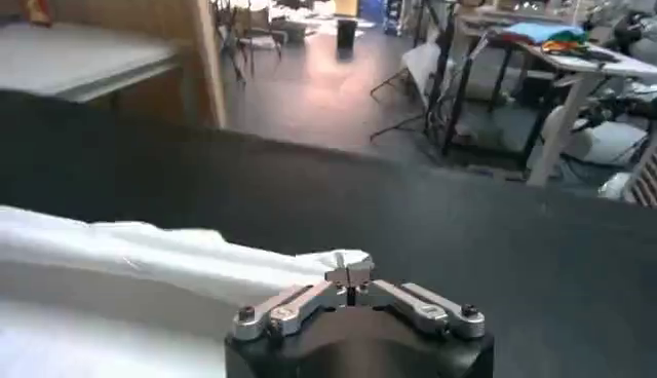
which nearer point (571,181) vs point (85,353): Point (85,353)
which nearer point (294,63) vs point (628,158): Point (628,158)
which nearer point (91,249) vs point (109,166): Point (91,249)
viewer distance to point (324,110): 2.84 metres
d(point (628,158), point (91,249)): 2.86 metres
est. distance point (294,63) to point (85,353): 4.17 metres
